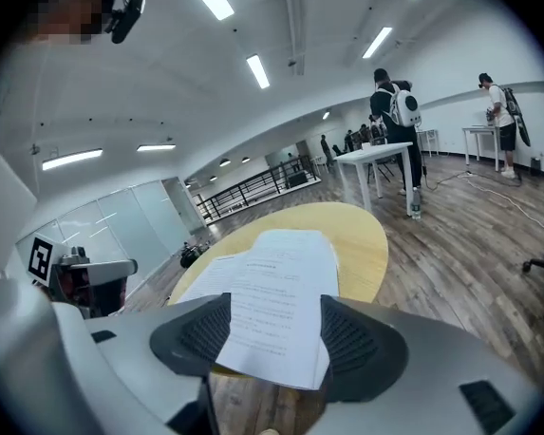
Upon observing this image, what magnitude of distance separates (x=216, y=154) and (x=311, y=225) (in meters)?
5.17

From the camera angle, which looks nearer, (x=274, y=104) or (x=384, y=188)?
(x=384, y=188)

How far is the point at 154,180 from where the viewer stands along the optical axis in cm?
387.6

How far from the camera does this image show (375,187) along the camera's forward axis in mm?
2244

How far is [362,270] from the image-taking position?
18.2 cm

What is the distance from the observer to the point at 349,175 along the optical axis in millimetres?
3734

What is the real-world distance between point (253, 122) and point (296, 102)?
1468mm

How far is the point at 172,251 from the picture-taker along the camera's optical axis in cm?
382.8

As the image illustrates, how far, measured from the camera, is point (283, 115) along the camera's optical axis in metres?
3.93

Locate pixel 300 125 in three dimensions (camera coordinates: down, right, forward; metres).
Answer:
(-3.697, 1.131, 5.269)

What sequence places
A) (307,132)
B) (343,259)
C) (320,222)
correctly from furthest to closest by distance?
(307,132) > (320,222) > (343,259)

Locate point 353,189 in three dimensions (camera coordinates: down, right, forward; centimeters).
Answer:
(-57.2, 161.1, 262.5)

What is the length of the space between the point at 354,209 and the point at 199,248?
2.83m

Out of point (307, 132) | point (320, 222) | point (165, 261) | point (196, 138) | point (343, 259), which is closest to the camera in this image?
point (343, 259)

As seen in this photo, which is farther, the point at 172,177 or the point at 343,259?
the point at 172,177

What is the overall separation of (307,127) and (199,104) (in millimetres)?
3970

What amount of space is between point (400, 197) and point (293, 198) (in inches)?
98.31

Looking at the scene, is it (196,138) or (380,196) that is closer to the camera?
(380,196)

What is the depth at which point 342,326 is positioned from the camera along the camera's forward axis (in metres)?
0.06

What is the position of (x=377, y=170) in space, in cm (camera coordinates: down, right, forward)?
(-69.5, 150.1, 176.2)

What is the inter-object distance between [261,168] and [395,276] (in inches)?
226.53

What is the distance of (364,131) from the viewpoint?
4.85 metres

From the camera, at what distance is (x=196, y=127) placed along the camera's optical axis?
13.577ft
